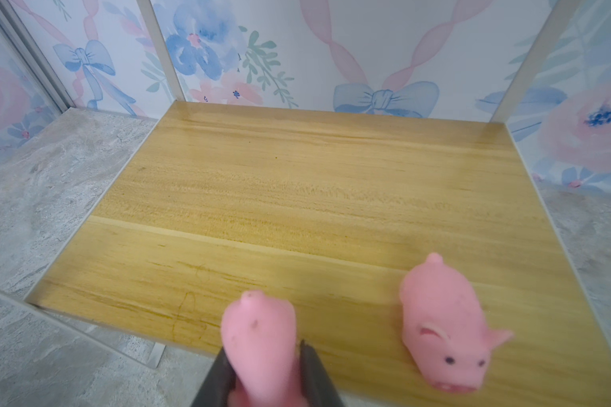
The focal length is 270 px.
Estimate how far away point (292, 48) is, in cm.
39.2
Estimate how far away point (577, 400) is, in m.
0.11
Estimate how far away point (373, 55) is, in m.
0.36
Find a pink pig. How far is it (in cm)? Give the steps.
Location: (258, 332)
Edges: (234, 372), (299, 365)
Size in the image = √((299 − 234)² + (372 − 365)²) = 65 px
Real size ≈ 2.0 cm
Depth = focal length × real size / size in the image = 270 × 2.0 / 65 = 8.3 cm
